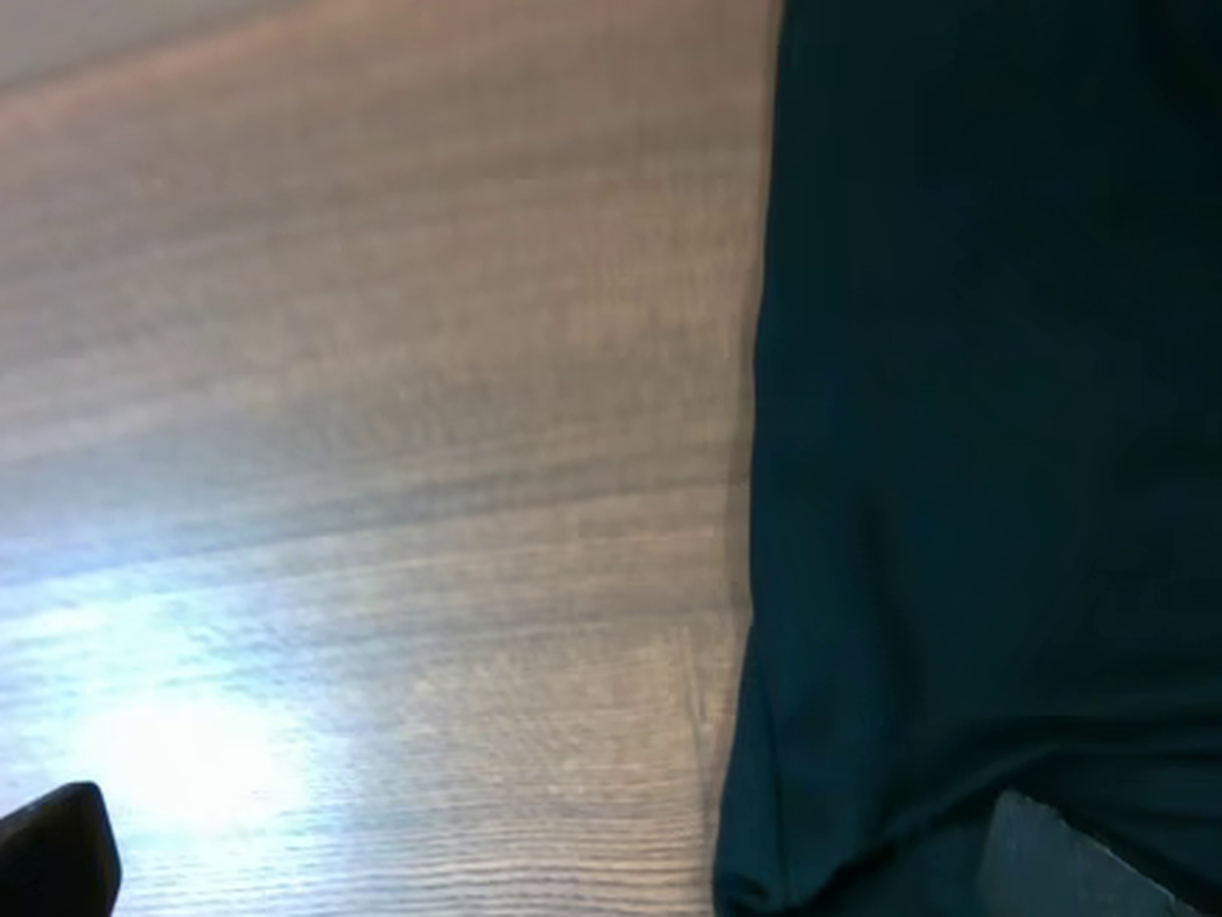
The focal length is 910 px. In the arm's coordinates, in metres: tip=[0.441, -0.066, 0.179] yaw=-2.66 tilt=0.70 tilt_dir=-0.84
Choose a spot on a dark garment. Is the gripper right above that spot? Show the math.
Dark garment: pixel (1117, 359)
Going straight down, the gripper lands at: (696, 765)
Gap right in the image ~ 0.126 m
Gap up in the image ~ 0.116 m
Image right, in the arm's axes = (cos(yaw), sin(yaw)) = (cos(-2.66), sin(-2.66)) = (-0.886, -0.463)
Image up, in the arm's axes = (-sin(yaw), cos(yaw)) = (0.463, -0.886)
Move = gap right * image right + gap up * image up = 0.126 * (-0.886, -0.463) + 0.116 * (0.463, -0.886) = (-0.058, -0.161) m
Target = tip + move = (0.441, -0.066) + (-0.058, -0.161) = (0.383, -0.227) m
Distance to move = sqrt((-0.058)**2 + (-0.161)**2) = 0.171 m
Lined up (within 0.02 m)? 0.171 >= 0.02, so no
